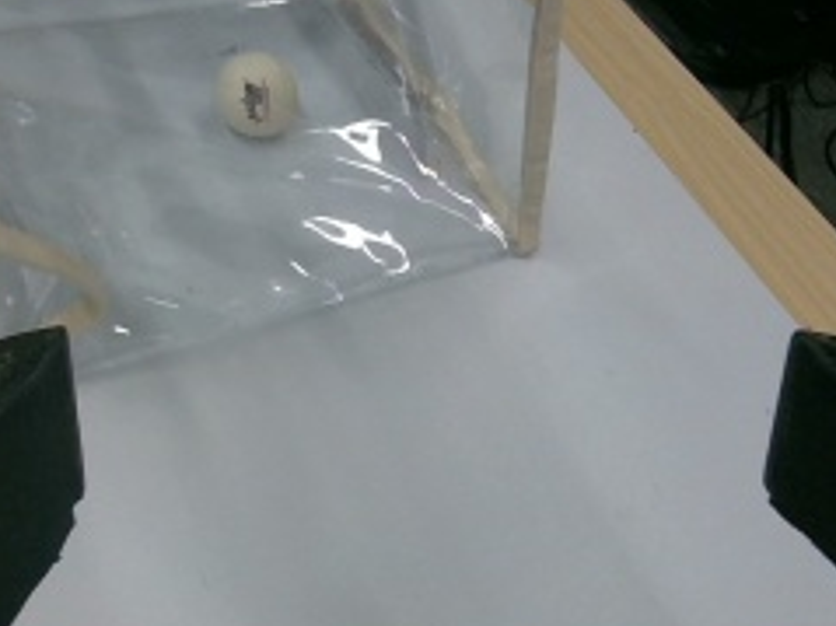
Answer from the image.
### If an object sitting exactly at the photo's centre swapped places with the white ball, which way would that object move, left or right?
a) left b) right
a) left

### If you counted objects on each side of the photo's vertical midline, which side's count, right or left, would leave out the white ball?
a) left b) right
b) right

